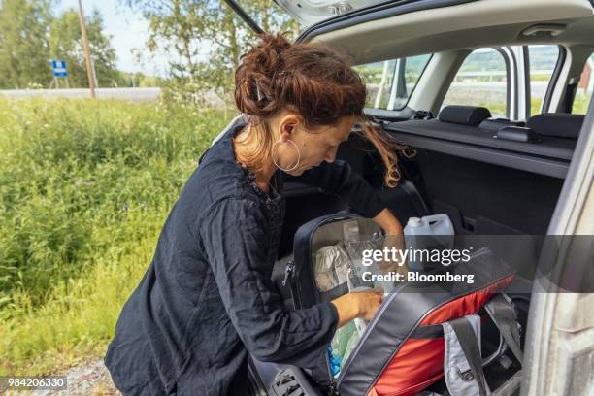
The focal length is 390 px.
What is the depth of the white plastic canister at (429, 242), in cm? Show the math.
Opposite edges: (429, 215), (429, 270)
True span ≈ 26.4 cm
Span in the image = 270 − 215 = 55 px
Distance = focal length × true span ÷ span in the image = 390 × 26.4 ÷ 55 = 187.2 cm
